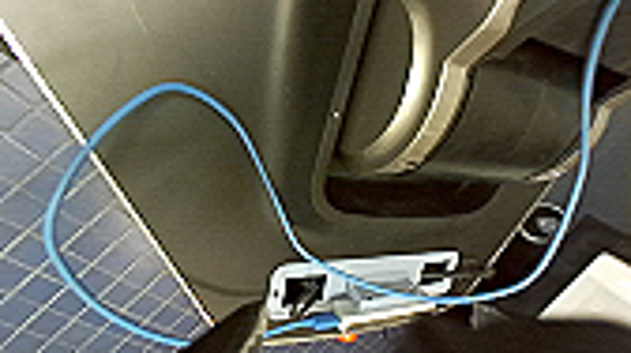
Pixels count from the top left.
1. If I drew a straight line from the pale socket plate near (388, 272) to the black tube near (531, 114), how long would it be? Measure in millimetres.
Measured point to point, the pale socket plate near (388, 272) and the black tube near (531, 114) are 193 mm apart.
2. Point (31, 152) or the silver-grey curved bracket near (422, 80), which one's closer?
Of the silver-grey curved bracket near (422, 80) and point (31, 152), the camera is closer to the silver-grey curved bracket near (422, 80).
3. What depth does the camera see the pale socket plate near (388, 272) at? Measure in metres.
The camera sees the pale socket plate near (388, 272) at a depth of 0.336 m.
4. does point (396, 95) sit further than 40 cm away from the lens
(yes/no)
no
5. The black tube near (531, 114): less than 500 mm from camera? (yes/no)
yes
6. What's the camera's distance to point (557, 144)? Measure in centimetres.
Seen from the camera, point (557, 144) lies at a depth of 23.1 cm.
